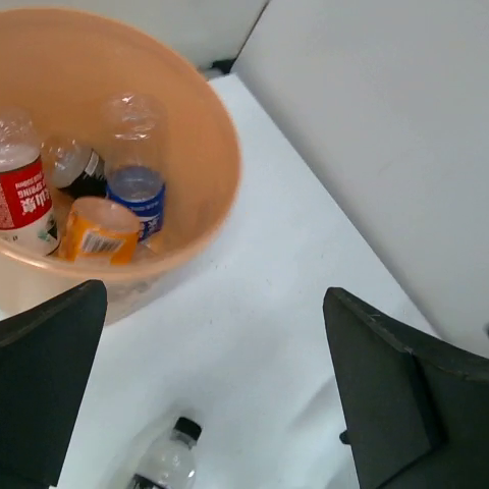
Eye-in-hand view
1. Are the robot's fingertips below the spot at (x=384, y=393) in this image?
No.
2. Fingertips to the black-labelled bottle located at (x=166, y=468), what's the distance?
The gap is 31.9 centimeters.
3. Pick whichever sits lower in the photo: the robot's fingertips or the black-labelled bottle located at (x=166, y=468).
In the photo, the black-labelled bottle located at (x=166, y=468) appears lower than the robot's fingertips.
